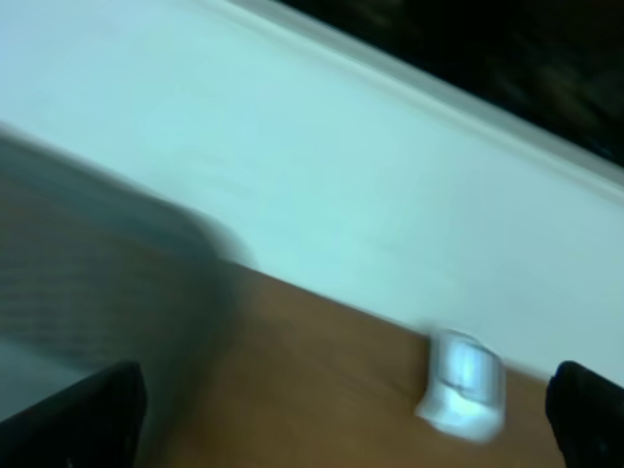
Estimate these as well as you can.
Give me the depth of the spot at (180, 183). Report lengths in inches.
23.0

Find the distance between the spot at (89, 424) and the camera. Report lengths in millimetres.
81

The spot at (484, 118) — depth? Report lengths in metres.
0.483

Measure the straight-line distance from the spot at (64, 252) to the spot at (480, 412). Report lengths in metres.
0.609

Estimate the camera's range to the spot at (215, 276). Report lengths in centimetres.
64.9

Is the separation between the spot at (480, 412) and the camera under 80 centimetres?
yep

